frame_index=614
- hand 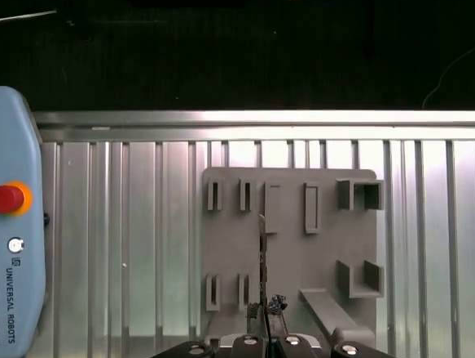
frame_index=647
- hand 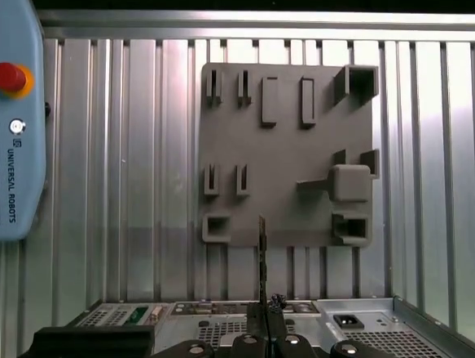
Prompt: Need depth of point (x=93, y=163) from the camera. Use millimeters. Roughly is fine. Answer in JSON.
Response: {"value_mm": 388}

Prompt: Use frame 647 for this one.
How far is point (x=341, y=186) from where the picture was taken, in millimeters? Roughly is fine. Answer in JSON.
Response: {"value_mm": 245}

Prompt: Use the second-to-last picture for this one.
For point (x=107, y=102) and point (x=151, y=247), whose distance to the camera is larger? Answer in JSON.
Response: {"value": "point (x=107, y=102)"}

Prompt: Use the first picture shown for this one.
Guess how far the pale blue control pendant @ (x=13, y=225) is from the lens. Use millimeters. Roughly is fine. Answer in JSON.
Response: {"value_mm": 346}

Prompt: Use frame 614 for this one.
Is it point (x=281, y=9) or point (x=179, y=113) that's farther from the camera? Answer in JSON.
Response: {"value": "point (x=281, y=9)"}

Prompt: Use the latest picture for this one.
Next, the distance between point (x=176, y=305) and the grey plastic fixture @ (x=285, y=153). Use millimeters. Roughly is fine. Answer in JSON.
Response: {"value_mm": 213}

